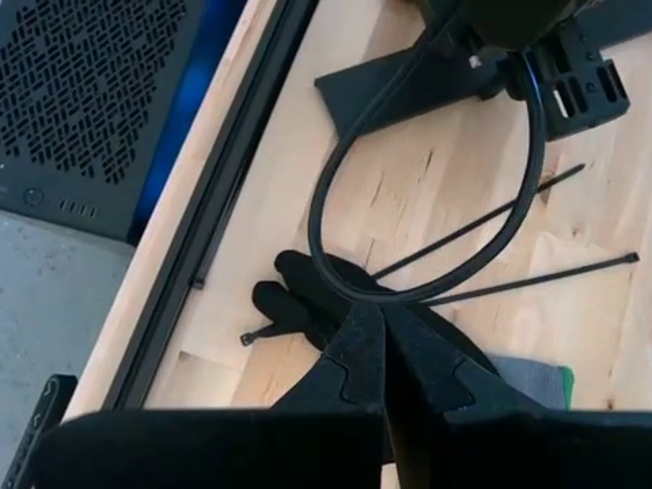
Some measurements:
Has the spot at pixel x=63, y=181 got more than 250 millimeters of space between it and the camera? Yes
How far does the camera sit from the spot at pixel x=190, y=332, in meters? 0.305 meters from the camera.
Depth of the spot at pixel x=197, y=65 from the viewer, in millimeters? About 596 millimeters.
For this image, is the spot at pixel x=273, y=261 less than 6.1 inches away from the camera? No
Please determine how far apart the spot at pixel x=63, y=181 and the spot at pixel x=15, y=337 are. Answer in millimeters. I'd say 695 millimeters.
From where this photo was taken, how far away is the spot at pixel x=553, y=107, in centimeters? About 25.4 centimeters.
